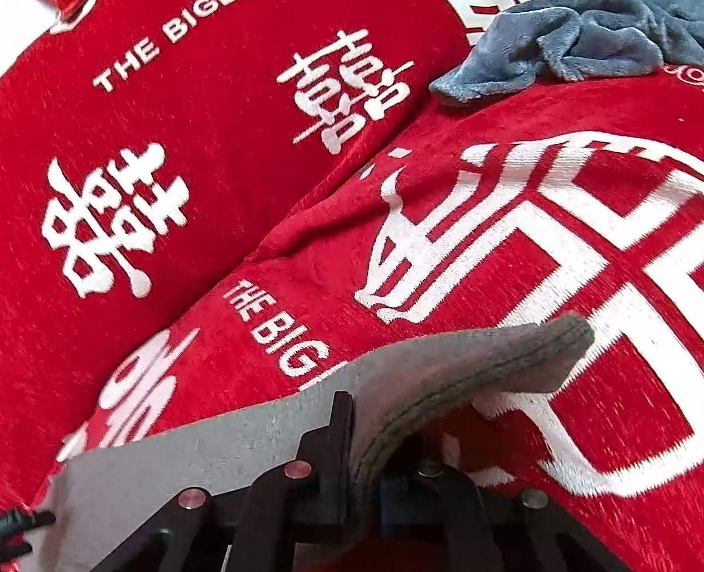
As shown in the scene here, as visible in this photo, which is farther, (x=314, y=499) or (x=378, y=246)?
(x=378, y=246)

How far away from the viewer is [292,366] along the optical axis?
0.21 meters

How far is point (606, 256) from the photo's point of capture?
13.5 cm

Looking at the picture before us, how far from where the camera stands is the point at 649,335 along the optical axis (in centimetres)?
10.3

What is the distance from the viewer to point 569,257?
14.9cm

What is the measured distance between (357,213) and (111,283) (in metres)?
0.28

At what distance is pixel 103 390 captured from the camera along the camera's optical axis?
34.2 centimetres

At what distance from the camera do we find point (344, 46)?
380 mm

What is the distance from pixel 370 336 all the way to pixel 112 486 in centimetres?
24.6

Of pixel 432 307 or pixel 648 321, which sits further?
pixel 432 307

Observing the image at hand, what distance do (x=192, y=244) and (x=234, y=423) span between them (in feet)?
0.83

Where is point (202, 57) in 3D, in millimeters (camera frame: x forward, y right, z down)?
(336, -190, -295)

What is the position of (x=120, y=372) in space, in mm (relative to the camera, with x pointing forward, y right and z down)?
(347, -290, 100)

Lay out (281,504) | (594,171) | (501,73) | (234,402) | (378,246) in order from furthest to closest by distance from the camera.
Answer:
(501,73) > (378,246) > (234,402) > (594,171) > (281,504)

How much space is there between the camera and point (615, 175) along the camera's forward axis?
14.4cm

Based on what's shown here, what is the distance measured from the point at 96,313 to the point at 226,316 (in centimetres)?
18.0

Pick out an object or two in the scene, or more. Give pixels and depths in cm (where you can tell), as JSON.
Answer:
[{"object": "red cover", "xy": [647, 269], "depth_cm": 11.6}, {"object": "crumpled blue-grey fleece cloth", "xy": [602, 35]}, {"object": "grey sleeve", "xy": [457, 371], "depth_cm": 8.2}]

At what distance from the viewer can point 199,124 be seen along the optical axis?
351 mm
